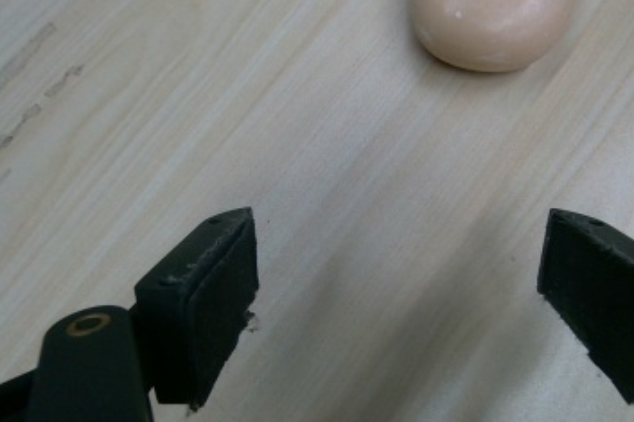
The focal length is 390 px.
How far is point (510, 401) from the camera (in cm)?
11.7
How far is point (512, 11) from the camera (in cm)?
11.9
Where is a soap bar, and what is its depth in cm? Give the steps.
Pixel: (491, 26)
Endpoints: (415, 32), (563, 32)
Span in pixels = 563 - 415 = 148 px
Physical span: about 4.8 cm
Depth = focal length * physical span / span in pixels = 390 * 4.8 / 148 = 12.6 cm
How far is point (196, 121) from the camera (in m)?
0.150
